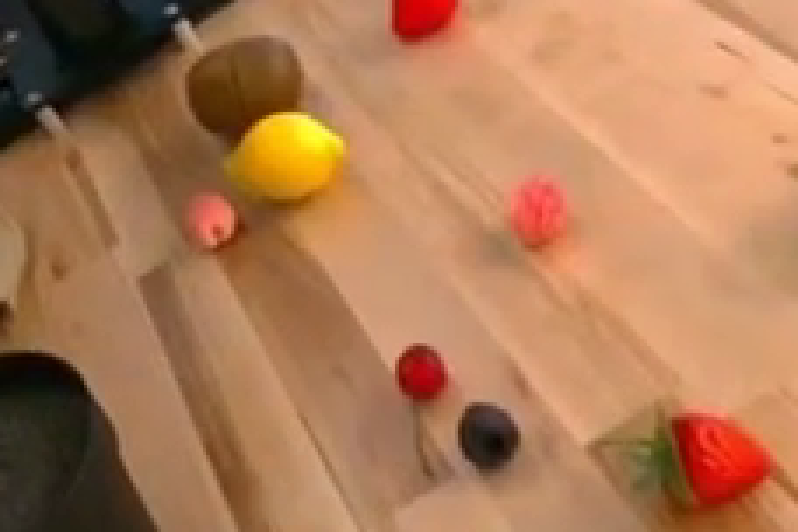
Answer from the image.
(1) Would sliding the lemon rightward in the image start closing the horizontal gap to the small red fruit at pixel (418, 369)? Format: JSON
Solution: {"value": "yes"}
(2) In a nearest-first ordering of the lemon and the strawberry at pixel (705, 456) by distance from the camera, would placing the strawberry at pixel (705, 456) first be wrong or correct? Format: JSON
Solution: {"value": "correct"}
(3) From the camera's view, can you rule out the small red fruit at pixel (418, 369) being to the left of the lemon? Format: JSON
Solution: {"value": "yes"}
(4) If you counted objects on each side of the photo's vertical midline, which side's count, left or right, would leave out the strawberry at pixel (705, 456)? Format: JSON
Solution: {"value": "left"}
